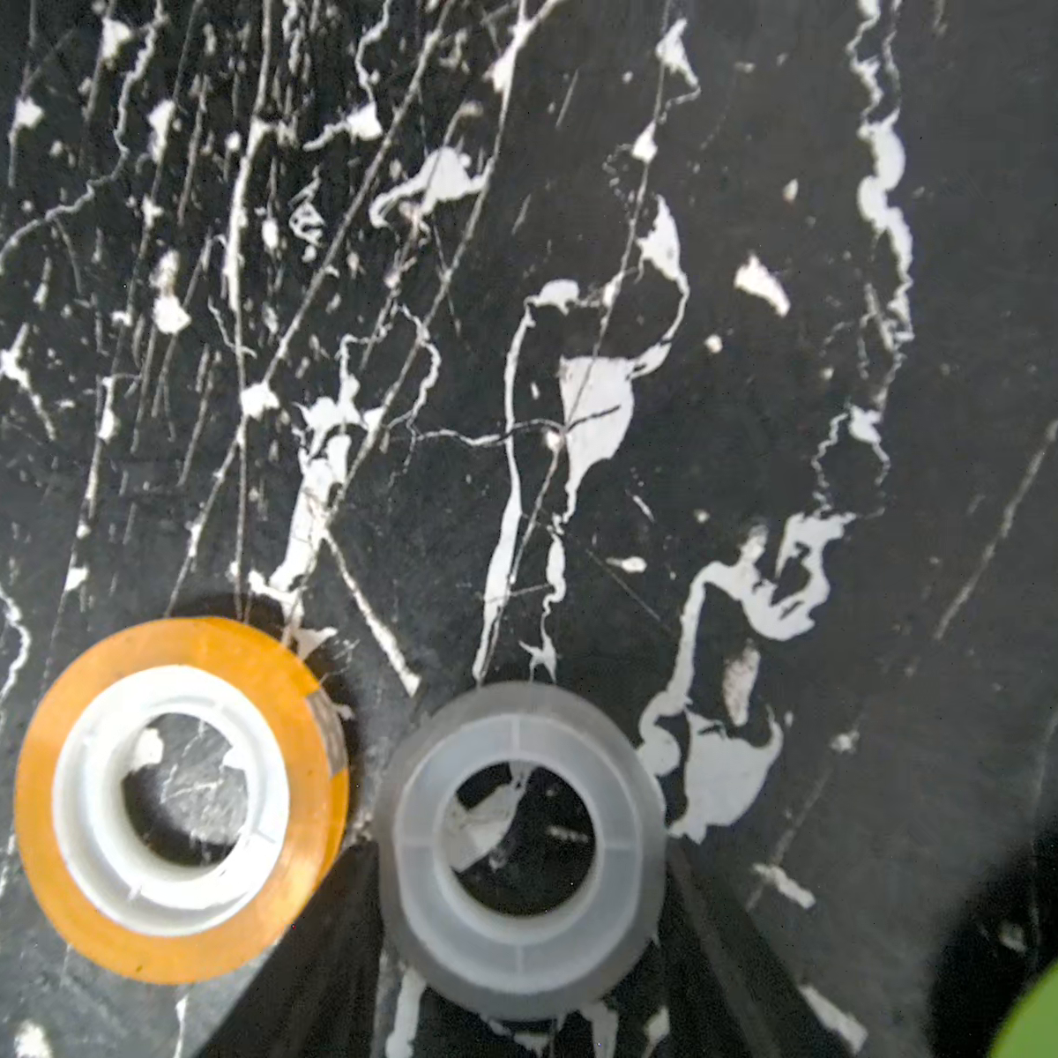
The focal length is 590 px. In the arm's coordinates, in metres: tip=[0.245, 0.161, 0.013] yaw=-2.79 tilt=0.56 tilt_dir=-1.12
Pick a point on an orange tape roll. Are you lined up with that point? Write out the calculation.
Orange tape roll: at (171, 923)
Spot straight below the gripper: (525, 863)
Offset right in the image ≈ -0.058 m
Offset up in the image ≈ -0.009 m
Image right, in the arm's axes = (cos(yaw), sin(yaw)) = (cos(-2.79), sin(-2.79)) = (-0.939, -0.344)
Image up, in the arm's axes = (-sin(yaw), cos(yaw)) = (0.344, -0.939)
Move = offset right × image right + offset up × image up = -0.058 × (-0.939, -0.344) + (-0.009) × (0.344, -0.939) = (0.051, 0.028) m
New position = tip + move = (0.245, 0.161) + (0.051, 0.028) = (0.296, 0.189) m
Length of the move = √(0.051² + 0.028²) = 0.058 m
Lined up (within 0.02 m)? 0.058 ≥ 0.02, so no
